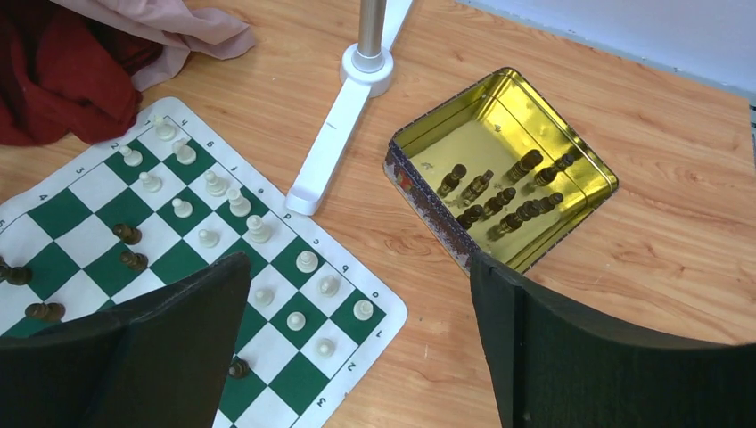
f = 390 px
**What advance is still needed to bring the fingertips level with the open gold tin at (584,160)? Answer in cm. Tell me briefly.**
Still 21.0 cm.

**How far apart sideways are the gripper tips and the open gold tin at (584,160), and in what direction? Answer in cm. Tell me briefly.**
From here, 21.9 cm to the right.

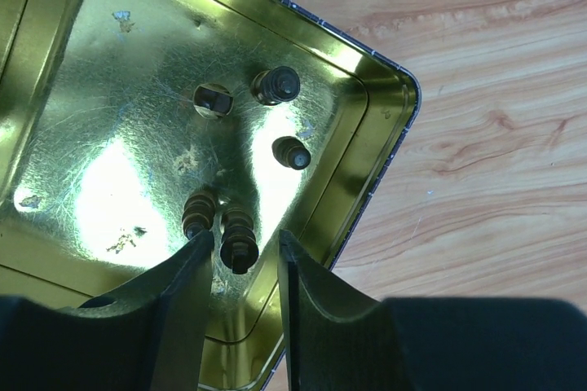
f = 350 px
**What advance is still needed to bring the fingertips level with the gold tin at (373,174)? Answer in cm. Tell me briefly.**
Still 1.9 cm.

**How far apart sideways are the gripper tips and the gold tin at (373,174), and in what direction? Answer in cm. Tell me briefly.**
From here, 5.4 cm to the right.

